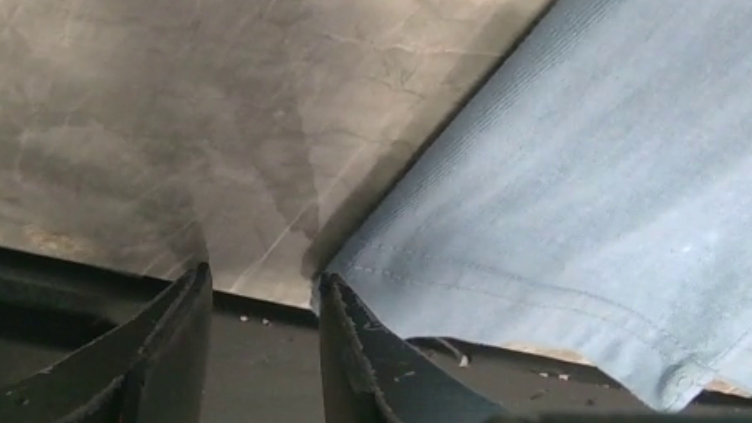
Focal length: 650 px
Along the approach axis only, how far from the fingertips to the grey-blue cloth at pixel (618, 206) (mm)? 23 millimetres ahead.
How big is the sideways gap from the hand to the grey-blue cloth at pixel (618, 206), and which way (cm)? Probably 8.8 centimetres right.
